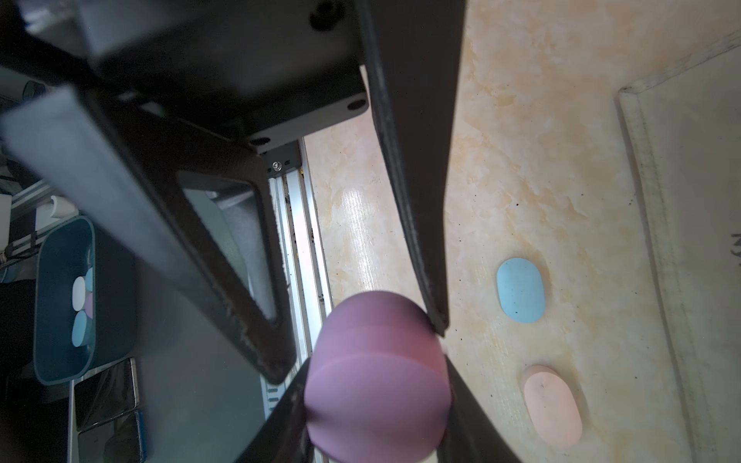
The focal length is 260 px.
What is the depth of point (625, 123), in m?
0.265
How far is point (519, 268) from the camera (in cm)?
26.0
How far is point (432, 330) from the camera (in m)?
0.084
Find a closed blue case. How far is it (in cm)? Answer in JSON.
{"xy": [521, 295], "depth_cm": 25.6}
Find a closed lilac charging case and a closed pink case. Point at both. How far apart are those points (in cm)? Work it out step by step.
Closed lilac charging case: at (376, 385), depth ≈ 7.0 cm
Closed pink case: at (552, 404), depth ≈ 23.7 cm
Gap in the image plane ≈ 19.9 cm
Depth gap = 23.7 - 7.0 = 16.7 cm
Distance = sqrt(gap in the image plane^2 + depth gap^2) = sqrt(19.9^2 + 16.7^2) = 26.0 cm
